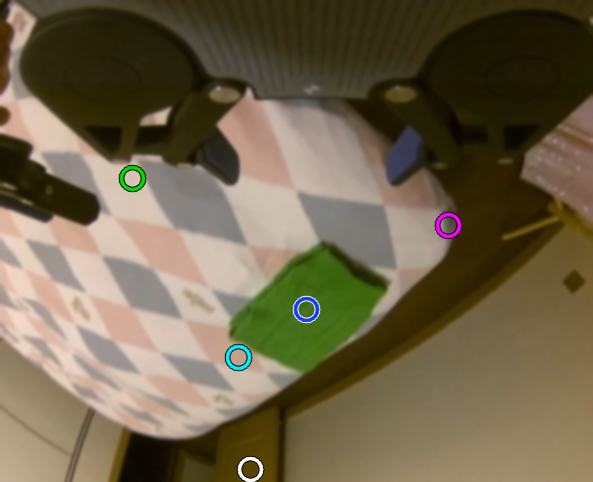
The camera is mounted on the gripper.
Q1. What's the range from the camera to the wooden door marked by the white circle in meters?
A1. 1.550 meters

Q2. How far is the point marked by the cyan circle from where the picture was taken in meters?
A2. 0.688 meters

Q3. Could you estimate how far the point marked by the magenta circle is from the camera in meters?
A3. 0.530 meters

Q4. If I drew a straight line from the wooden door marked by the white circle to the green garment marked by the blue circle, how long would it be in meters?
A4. 1.744 meters

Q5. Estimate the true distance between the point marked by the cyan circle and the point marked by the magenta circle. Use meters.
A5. 0.561 meters

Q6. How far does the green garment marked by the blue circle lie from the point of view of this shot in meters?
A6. 0.534 meters

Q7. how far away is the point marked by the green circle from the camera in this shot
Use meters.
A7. 0.467 meters

